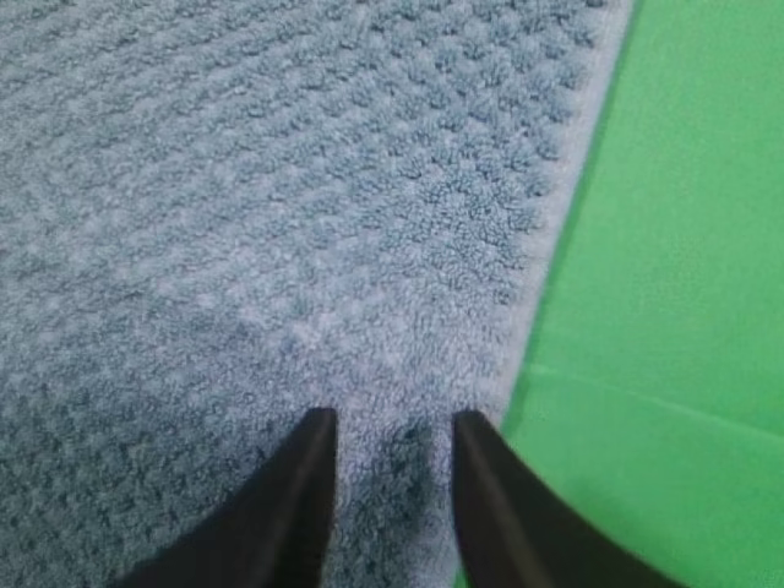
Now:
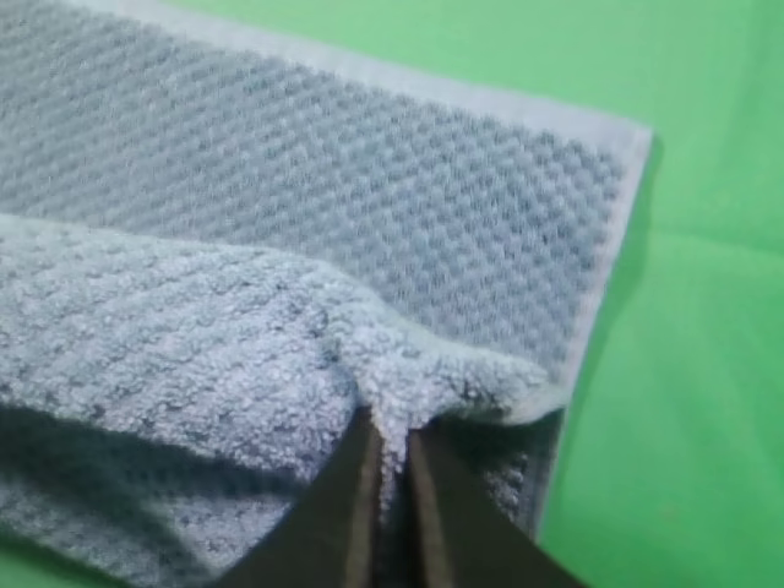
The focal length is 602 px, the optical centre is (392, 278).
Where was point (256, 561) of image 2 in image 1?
on the gripper
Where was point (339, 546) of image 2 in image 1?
on the gripper
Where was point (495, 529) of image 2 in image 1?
on the gripper
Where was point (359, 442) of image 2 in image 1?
on the gripper
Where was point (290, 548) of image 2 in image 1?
on the gripper
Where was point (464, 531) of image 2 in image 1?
on the gripper
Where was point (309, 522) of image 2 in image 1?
on the gripper
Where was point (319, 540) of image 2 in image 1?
on the gripper
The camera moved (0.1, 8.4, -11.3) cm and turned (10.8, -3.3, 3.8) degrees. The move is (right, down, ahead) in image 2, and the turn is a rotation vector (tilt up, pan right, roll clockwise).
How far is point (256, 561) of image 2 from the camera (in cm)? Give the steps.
Match in image 1: it moves with the camera, so can't triangulate
Depth ≈ 6.9 cm
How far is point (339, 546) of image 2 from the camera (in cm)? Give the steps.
Match in image 1: it moves with the camera, so can't triangulate
Depth ≈ 7.2 cm
